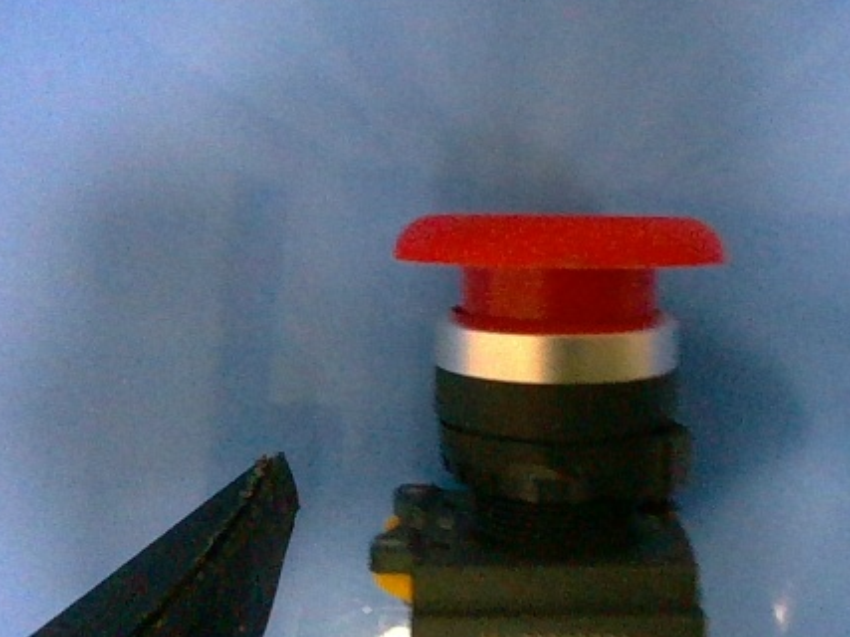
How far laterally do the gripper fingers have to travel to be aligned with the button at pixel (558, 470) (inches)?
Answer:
0.2 inches left.
